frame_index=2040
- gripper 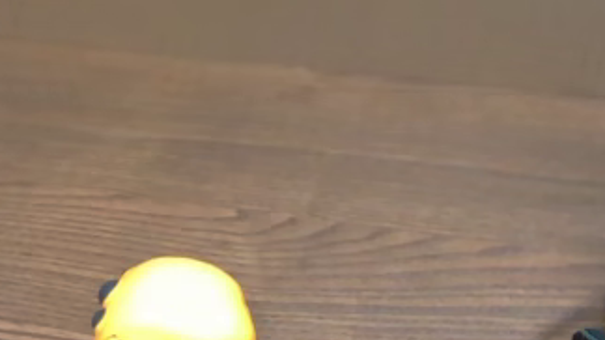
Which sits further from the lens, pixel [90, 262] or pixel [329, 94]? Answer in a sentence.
Between pixel [329, 94] and pixel [90, 262], the greater distance from the camera belongs to pixel [329, 94].
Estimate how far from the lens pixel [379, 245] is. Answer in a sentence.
Pixel [379, 245] lies at roughly 39.1 cm from the camera.
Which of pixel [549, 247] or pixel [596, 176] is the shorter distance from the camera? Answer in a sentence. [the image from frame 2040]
Measured from the camera, the closer of pixel [549, 247] and pixel [596, 176] is pixel [549, 247].
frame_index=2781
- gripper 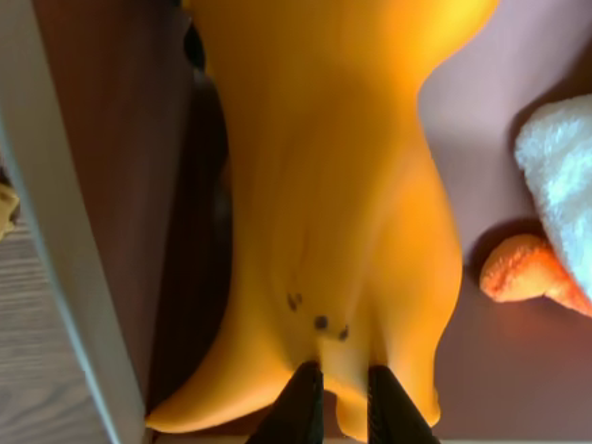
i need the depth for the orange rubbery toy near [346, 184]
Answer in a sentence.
From the viewpoint of this photo, the orange rubbery toy near [346, 184] is 8.2 cm away.
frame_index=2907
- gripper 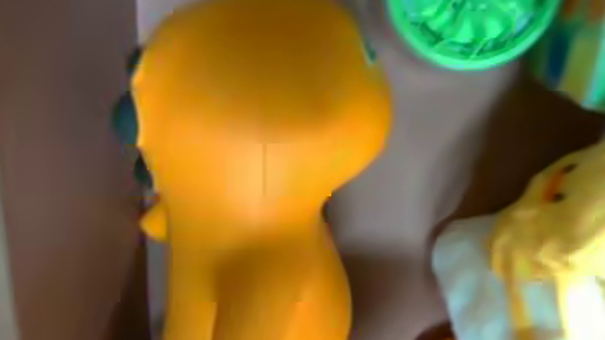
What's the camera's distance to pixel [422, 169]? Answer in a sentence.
Relative to the camera, pixel [422, 169] sits at a depth of 18.8 cm.
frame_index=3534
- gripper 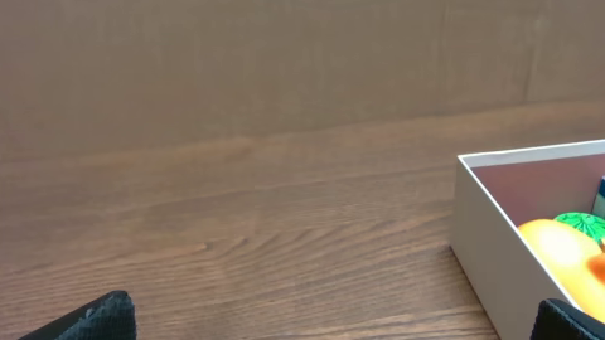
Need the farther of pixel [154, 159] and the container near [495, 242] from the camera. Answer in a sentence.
Given pixel [154, 159] and the container near [495, 242], the farther one from the lens is pixel [154, 159].
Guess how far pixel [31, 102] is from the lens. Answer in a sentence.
Along the camera's viewing axis, pixel [31, 102] is 58.5 cm out.
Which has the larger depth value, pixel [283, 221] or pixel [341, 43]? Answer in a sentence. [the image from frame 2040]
Measured from the camera, the farther of pixel [283, 221] and pixel [341, 43] is pixel [341, 43].
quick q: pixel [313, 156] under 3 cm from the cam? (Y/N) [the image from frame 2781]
N
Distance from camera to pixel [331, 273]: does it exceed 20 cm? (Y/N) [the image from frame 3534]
Y
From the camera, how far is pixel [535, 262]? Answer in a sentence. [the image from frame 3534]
Pixel [535, 262] has a depth from the camera of 21.3 cm.
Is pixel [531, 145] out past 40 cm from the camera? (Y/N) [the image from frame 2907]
N
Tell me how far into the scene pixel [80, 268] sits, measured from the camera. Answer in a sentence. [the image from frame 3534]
The distance between the lens and pixel [80, 268] is 39.5 cm.
